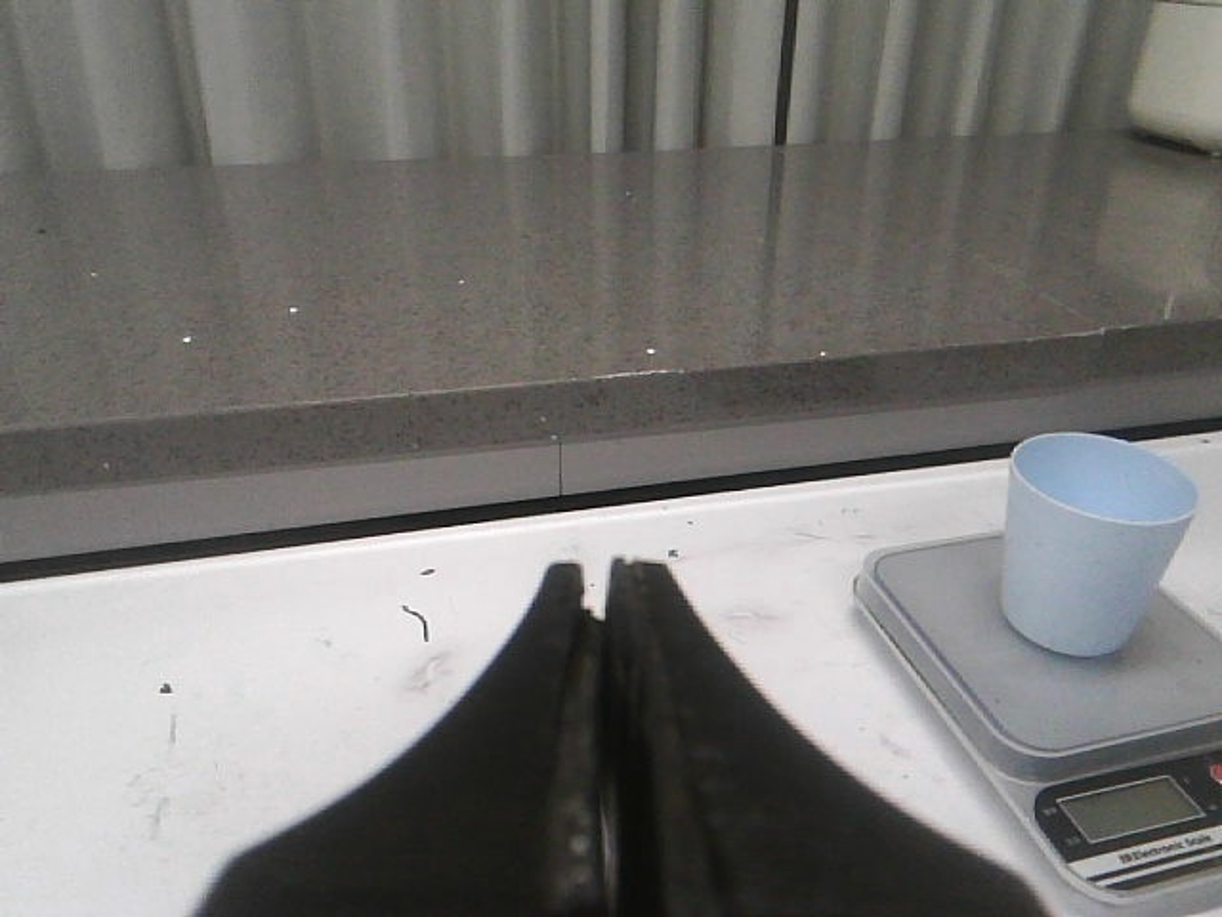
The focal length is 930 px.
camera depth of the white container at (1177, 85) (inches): 44.8
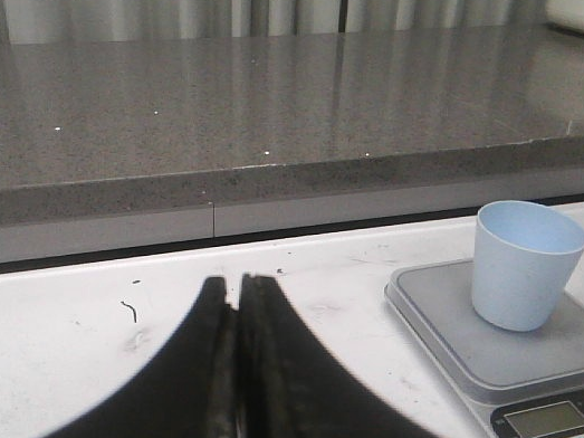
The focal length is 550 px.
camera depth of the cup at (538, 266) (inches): 15.4
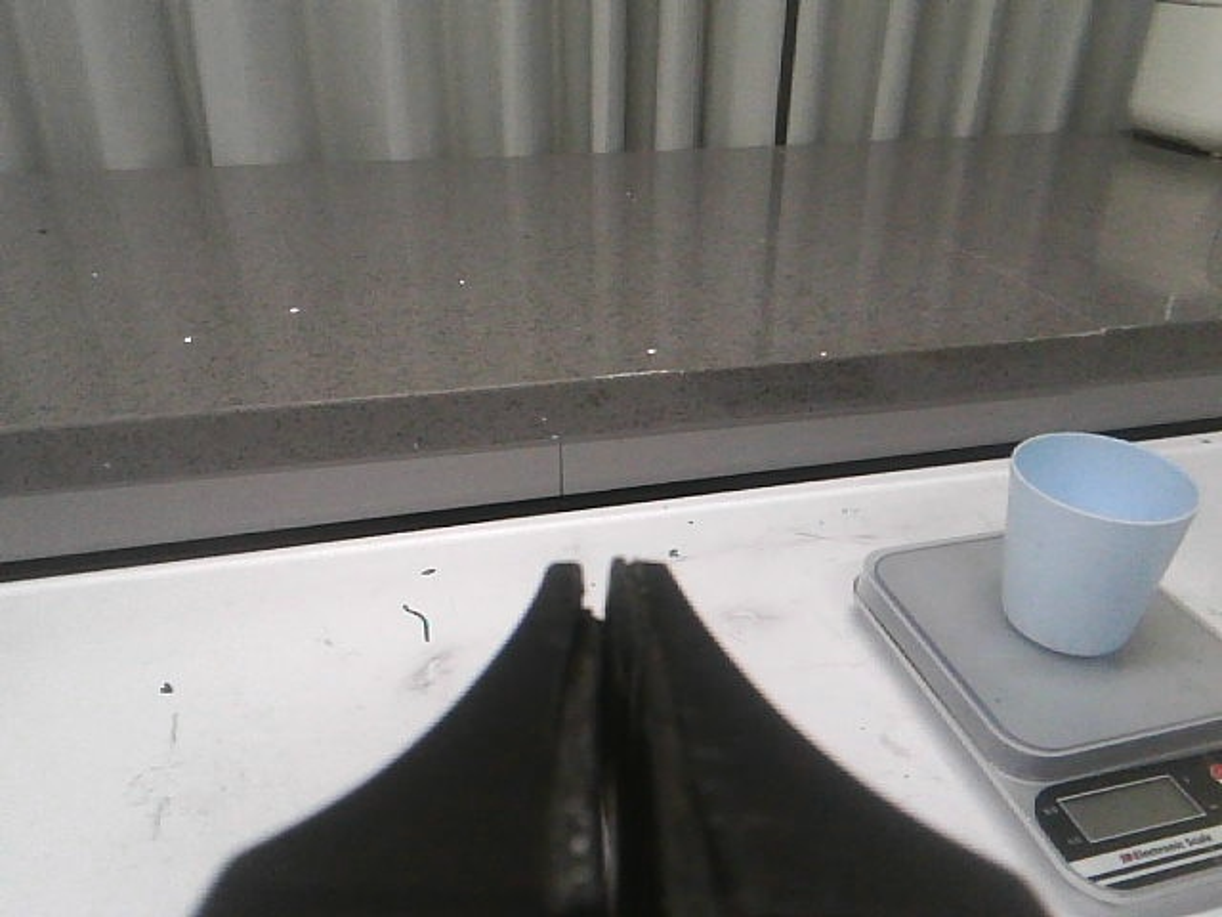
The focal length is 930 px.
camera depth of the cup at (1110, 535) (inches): 15.4
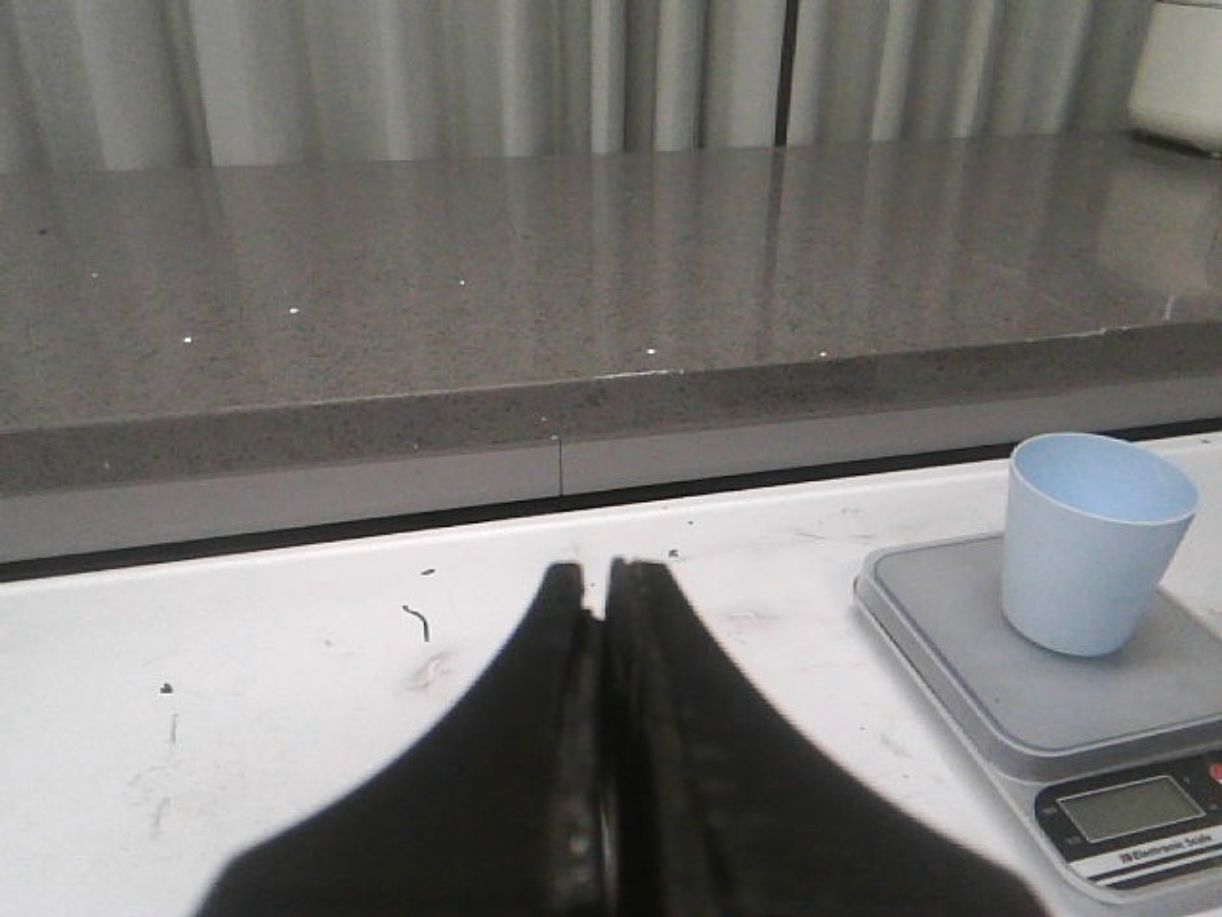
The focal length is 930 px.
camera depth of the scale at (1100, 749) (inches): 15.3
